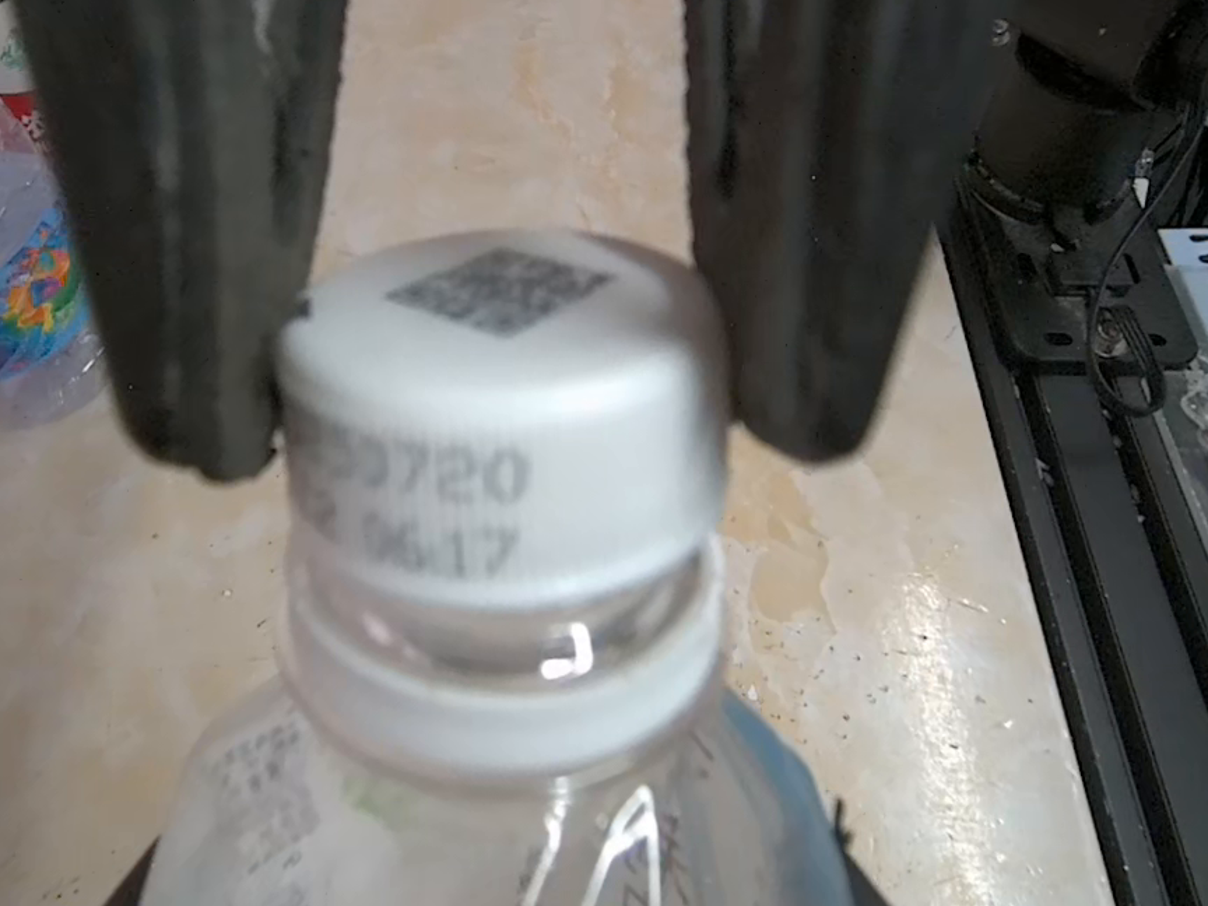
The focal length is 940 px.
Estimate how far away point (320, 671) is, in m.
0.07
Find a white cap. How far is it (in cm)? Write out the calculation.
Position in the image: (502, 367)
Edges: (285, 440), (726, 402)
Apparent size = √((726 - 285)² + (440 - 402)²) = 443 px
Real size ≈ 2.9 cm
Depth = focal length × real size / apparent size = 940 × 2.9 / 443 = 6.2 cm
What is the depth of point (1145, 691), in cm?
31.4
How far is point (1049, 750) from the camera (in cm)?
30.3
